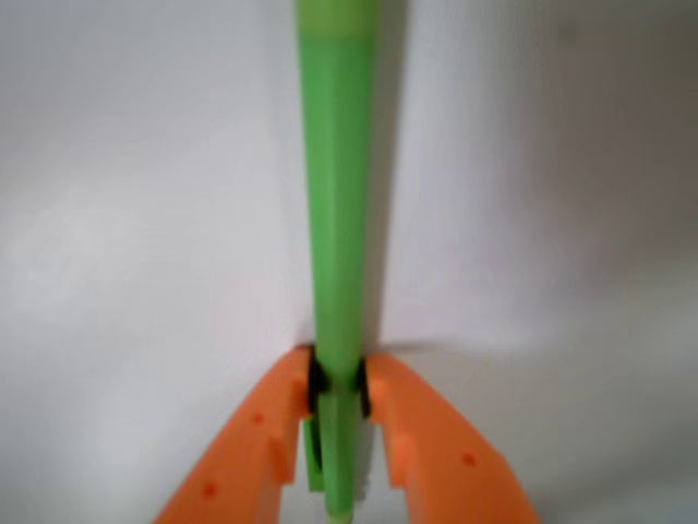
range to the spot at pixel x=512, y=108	0.087 m
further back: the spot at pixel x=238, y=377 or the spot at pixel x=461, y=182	The spot at pixel x=238, y=377
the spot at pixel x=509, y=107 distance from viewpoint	0.087 m
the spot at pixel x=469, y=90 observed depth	0.085 m
